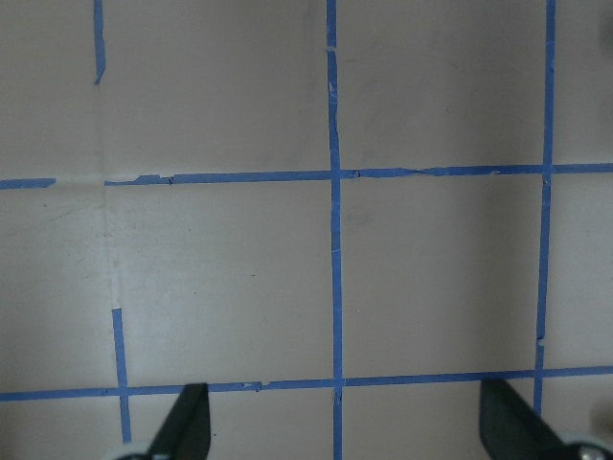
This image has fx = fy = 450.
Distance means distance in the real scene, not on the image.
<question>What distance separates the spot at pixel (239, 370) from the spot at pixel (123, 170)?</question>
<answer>25.9 cm</answer>
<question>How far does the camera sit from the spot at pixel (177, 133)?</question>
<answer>48.0 cm</answer>
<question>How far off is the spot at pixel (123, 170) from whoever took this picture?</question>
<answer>48.2 cm</answer>
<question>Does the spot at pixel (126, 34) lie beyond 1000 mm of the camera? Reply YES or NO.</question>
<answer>NO</answer>
